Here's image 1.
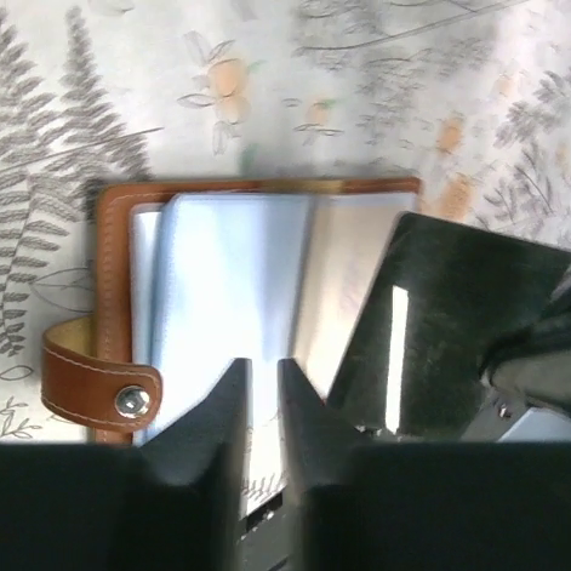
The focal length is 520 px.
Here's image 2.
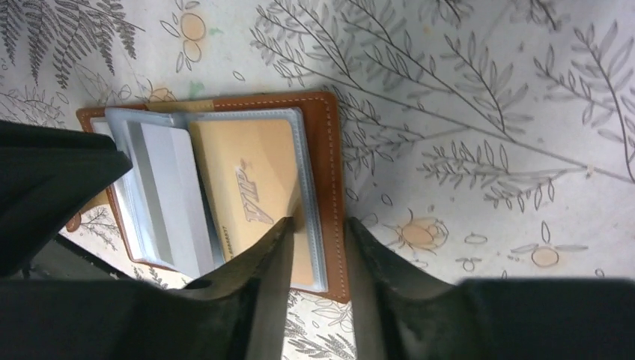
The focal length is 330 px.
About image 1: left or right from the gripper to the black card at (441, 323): right
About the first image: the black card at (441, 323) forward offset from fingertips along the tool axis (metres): 0.016
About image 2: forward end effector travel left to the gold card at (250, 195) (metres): 0.016
